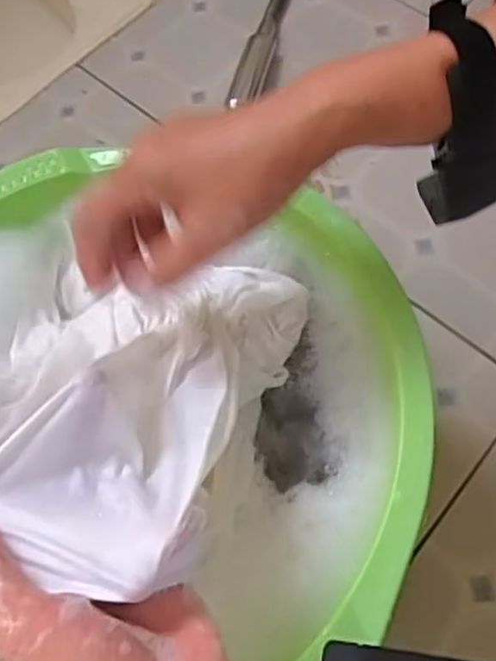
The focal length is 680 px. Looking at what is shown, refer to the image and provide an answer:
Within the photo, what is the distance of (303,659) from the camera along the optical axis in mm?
352

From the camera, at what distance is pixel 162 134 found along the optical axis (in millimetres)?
342

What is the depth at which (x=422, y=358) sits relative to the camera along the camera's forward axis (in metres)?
0.400

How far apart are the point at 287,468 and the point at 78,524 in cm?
17.1

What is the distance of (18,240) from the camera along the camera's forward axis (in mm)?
497

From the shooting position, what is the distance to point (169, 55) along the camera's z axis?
2.457 feet

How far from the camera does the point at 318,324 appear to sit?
1.509 ft

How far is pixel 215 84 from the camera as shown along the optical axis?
0.734 m

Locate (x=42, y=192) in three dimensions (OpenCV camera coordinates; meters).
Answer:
(-0.141, -0.101, 0.485)

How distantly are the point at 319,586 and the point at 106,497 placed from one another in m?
0.135

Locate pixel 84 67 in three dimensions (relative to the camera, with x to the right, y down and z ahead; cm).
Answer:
(-18.2, -30.3, 75.8)

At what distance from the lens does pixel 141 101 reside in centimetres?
73.8

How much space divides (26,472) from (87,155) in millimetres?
256

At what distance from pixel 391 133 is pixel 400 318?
0.127 meters

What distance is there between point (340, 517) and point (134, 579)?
15.3 centimetres

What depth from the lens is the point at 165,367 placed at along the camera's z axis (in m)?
0.417

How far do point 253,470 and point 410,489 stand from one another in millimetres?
109

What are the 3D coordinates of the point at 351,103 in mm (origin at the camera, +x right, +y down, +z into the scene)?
(50, -110, 308)
